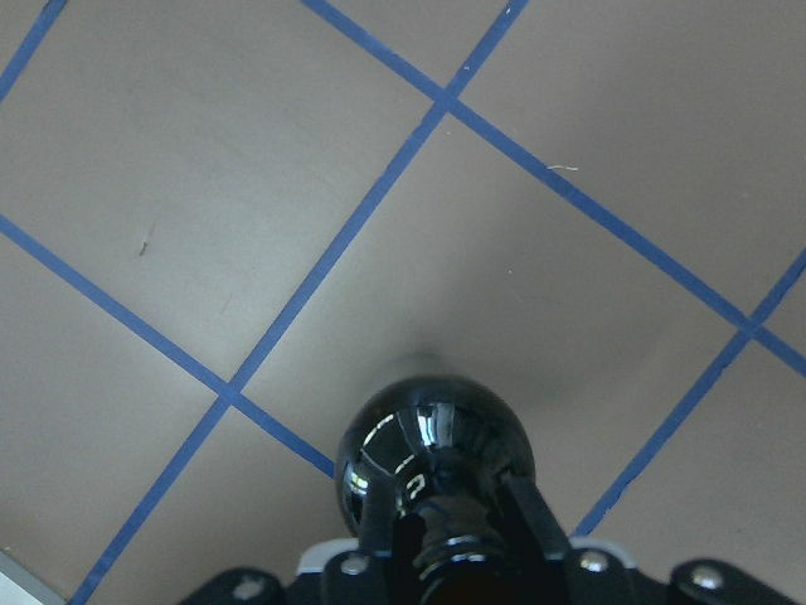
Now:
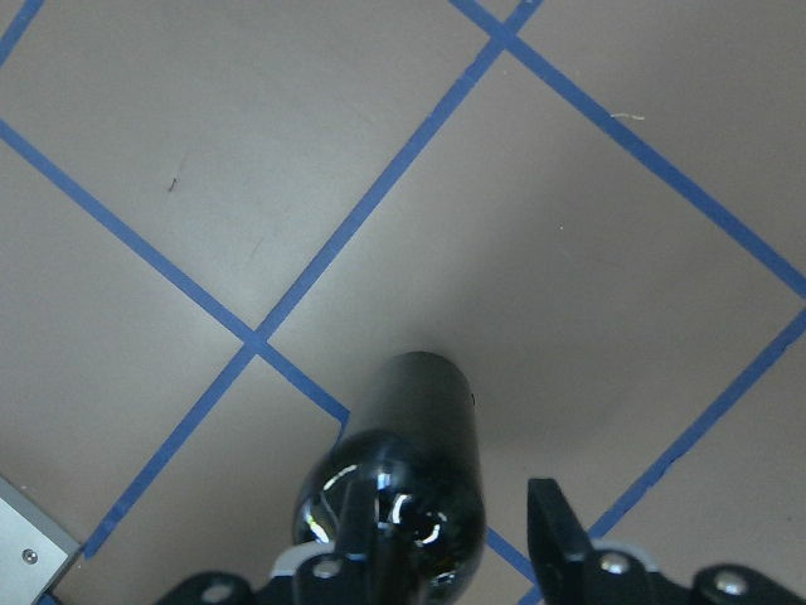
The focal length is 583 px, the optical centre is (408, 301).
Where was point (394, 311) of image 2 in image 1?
[360, 357]
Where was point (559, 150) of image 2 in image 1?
[503, 201]
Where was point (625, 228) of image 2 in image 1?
[568, 269]
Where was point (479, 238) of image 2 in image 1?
[435, 285]
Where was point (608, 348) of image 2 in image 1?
[561, 381]
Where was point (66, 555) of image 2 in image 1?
out of view
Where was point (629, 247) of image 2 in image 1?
[573, 287]
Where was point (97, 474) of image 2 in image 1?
[81, 530]
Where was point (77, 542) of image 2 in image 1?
[63, 599]
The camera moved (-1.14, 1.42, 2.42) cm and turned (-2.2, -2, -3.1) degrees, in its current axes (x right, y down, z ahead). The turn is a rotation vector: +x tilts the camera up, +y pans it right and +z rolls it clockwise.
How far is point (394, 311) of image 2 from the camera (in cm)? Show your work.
Same point in image 1: (360, 357)
Lens distortion: small
Without the rotation = (360, 357) rotated by (2.2, 2, 3.1) degrees = (378, 332)
Disparity in y = 332 - 311 = 21 px
Pixels from centre = 332 - 301 = 31 px
Depth = (focal length × move down - pixels from centre × move ahead) / disparity = (583 × 1.42 - 31 × 2.42) / 21 = (827.86 - 75.02) / 21 = 752.84 / 21 = 35.8 cm
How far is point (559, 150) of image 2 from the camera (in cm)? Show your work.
Same point in image 1: (503, 201)
Lens distortion: small
Without the rotation = (503, 201) rotated by (2.2, 2, 3.1) degrees = (531, 183)
Disparity in y = 183 - 150 = 33 px
Pixels from centre = 183 - 301 = -118 px
Depth = (focal length × move down - pixels from centre × move ahead) / disparity = (583 × 1.42 - (-118) × 2.42) / 33 = (827.86 - (-285.56)) / 33 = 1113.42 / 33 = 33.7 cm
